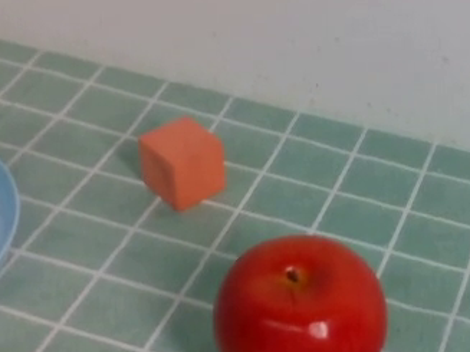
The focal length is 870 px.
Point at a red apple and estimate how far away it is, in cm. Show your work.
Position in the image: (299, 321)
Edges: (214, 322), (387, 322)
Span in the image = 387 − 214 = 173 px
True span ≈ 7.9 cm
Depth = focal length × true span ÷ span in the image = 870 × 7.9 ÷ 173 = 39.7 cm
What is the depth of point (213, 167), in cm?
51.5
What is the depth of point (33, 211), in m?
0.499
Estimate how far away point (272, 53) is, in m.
0.587
